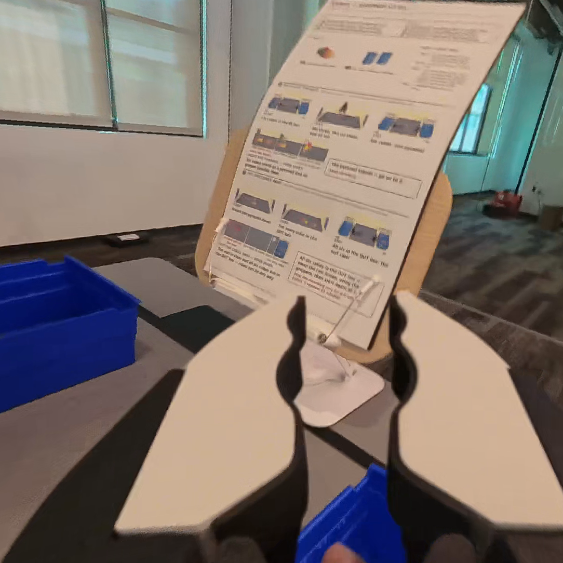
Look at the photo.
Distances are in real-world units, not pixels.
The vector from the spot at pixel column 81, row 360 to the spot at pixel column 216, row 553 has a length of 58.0 cm.
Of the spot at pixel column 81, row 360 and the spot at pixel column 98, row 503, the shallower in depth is the spot at pixel column 98, row 503.
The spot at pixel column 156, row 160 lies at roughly 349.2 cm from the camera.
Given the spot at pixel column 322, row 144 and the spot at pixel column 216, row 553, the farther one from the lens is the spot at pixel column 322, row 144.
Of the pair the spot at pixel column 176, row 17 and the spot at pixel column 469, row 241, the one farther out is the spot at pixel column 469, row 241.
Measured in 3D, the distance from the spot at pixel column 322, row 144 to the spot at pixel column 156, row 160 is 318.7 cm.
